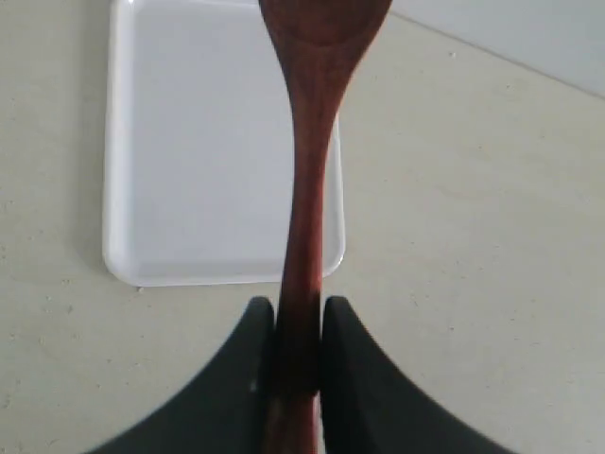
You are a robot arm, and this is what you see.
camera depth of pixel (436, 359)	40.9 centimeters
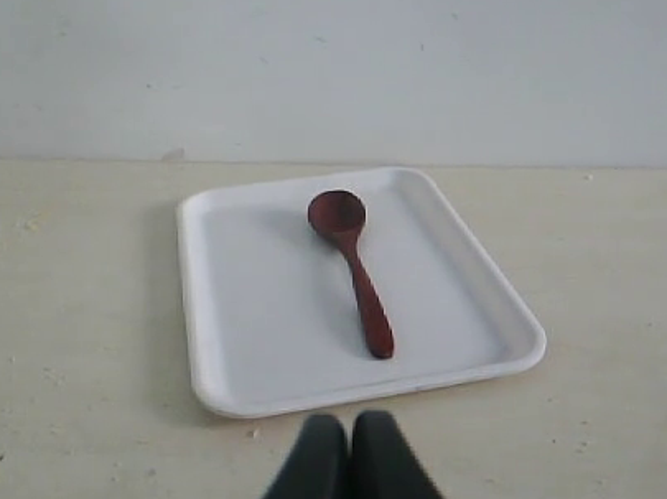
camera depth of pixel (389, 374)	44.2 centimeters
